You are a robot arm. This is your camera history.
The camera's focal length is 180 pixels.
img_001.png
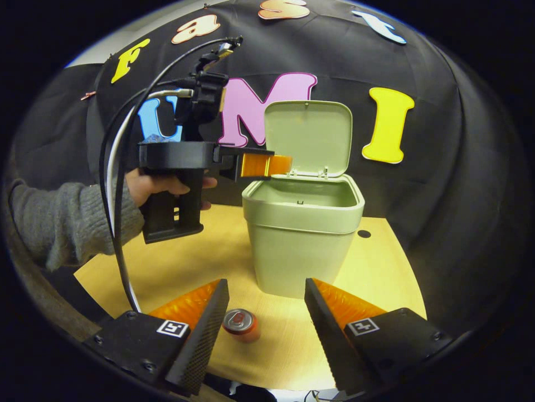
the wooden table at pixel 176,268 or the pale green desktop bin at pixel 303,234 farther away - The wooden table.
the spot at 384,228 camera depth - 0.598 m.
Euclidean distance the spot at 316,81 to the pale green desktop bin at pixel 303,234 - 0.490 m.
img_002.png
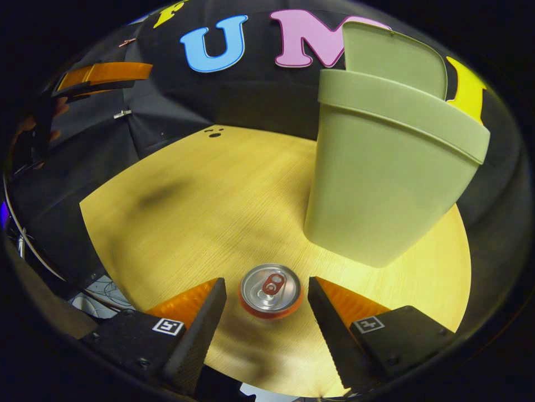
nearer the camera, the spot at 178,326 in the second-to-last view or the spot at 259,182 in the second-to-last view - The spot at 178,326 in the second-to-last view.
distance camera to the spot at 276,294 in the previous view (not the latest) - 0.368 m.
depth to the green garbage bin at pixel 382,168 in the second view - 0.150 m.
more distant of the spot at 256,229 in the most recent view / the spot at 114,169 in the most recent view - The spot at 114,169 in the most recent view.
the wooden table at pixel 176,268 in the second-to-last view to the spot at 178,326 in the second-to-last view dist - 0.478 m.
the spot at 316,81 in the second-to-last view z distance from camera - 0.406 m.
